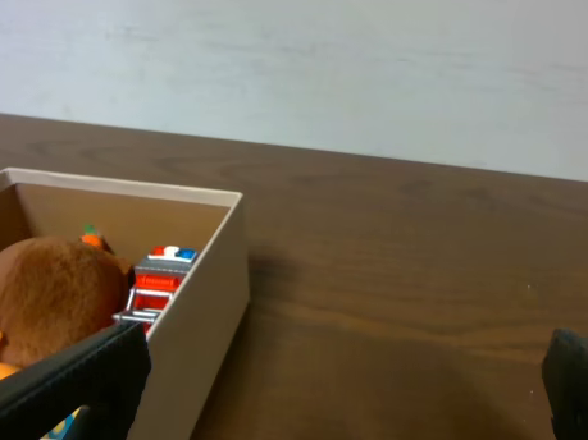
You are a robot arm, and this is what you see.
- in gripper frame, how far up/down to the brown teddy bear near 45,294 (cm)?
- Down 6.6 cm
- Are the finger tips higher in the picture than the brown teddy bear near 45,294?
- No
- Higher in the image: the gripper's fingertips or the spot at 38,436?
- The gripper's fingertips
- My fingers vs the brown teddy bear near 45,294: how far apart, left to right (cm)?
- Left 16.2 cm
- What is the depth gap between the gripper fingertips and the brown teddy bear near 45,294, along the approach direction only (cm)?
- About 11.3 cm
